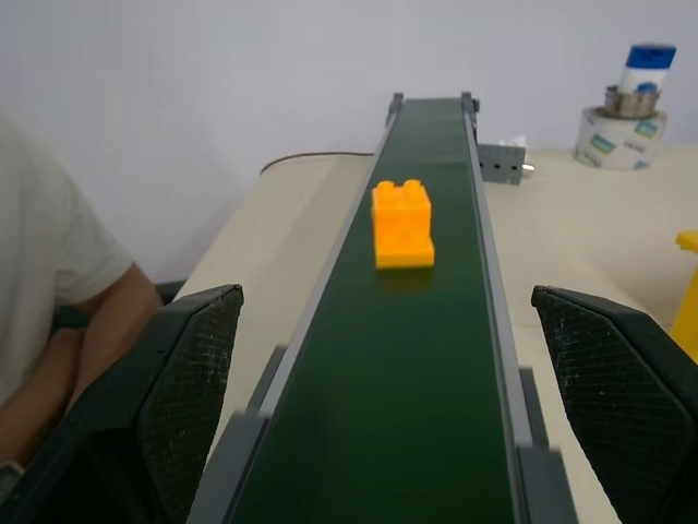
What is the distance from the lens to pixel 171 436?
65mm

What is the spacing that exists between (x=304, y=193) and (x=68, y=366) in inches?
15.35

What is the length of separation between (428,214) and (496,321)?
0.209 ft

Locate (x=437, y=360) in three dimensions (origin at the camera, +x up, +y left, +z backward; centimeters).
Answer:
(-3.6, -3.3, -16.1)

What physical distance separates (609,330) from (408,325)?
0.350 ft

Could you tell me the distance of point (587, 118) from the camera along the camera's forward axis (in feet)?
1.76

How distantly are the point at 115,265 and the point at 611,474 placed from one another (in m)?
0.69

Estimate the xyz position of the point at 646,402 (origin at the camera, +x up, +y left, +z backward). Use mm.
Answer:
(-21, -45, -65)

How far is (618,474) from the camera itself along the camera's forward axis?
0.235 ft

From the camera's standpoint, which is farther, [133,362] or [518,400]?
[518,400]

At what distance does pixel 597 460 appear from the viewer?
0.08m

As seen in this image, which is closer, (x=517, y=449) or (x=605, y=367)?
(x=605, y=367)

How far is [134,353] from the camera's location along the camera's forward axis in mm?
67

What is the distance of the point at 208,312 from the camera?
0.272ft

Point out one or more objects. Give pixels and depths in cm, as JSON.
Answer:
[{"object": "block", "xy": [401, 225], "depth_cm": 21.5}]

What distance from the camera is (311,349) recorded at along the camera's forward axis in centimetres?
17.0

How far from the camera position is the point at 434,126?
458 millimetres
